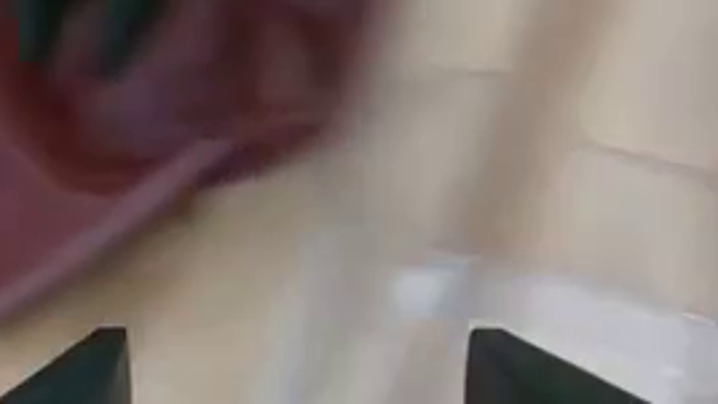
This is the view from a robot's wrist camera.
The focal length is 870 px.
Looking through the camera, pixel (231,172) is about 36.6 centimetres away.
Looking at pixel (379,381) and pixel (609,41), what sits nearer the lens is pixel (379,381).
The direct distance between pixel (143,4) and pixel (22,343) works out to 17.0 centimetres.
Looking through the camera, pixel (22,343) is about 34.4 centimetres away.
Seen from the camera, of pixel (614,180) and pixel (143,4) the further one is pixel (614,180).
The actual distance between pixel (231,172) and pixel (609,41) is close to 17.0 centimetres.
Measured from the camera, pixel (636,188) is 36.1 centimetres away.
